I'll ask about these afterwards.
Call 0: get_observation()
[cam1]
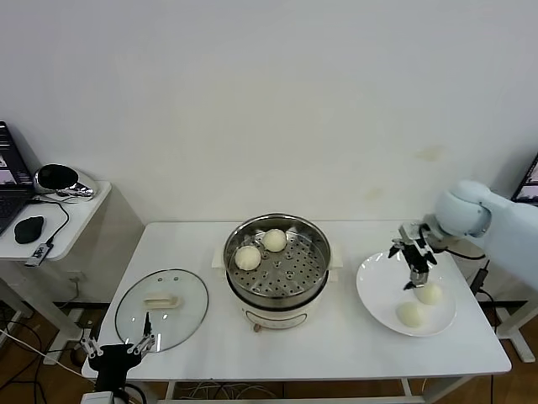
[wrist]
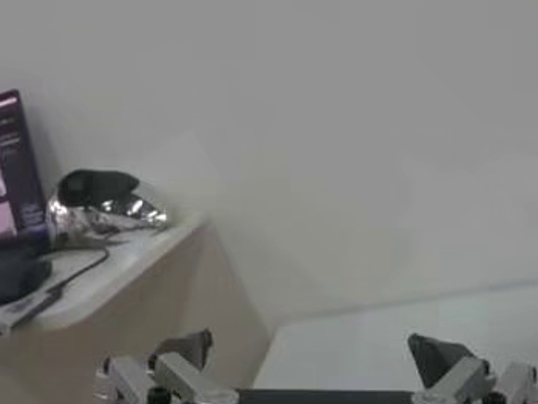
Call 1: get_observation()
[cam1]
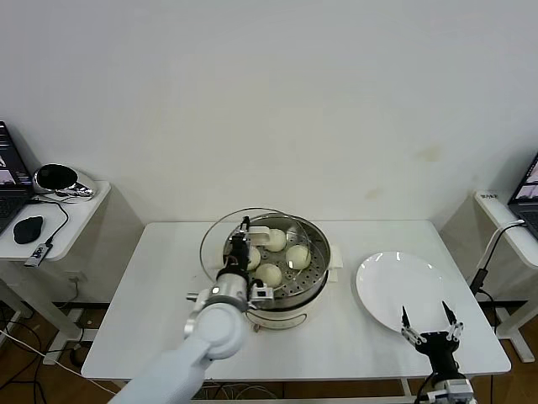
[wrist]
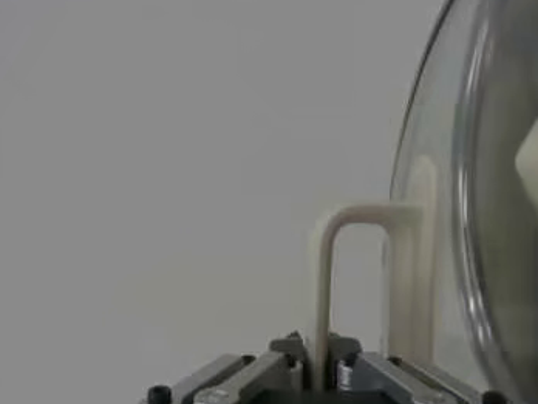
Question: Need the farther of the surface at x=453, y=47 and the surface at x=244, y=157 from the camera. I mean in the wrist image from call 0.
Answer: The surface at x=244, y=157

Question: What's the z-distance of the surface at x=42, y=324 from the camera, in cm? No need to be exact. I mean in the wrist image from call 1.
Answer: About 57 cm

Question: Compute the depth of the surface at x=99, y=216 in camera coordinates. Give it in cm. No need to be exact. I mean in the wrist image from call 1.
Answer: About 57 cm

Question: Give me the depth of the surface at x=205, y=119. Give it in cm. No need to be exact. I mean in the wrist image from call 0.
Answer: About 78 cm

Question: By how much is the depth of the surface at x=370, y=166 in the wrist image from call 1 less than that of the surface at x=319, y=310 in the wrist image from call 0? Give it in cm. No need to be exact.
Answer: 24 cm

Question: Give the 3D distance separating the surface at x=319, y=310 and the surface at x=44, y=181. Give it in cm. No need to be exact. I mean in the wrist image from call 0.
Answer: About 50 cm

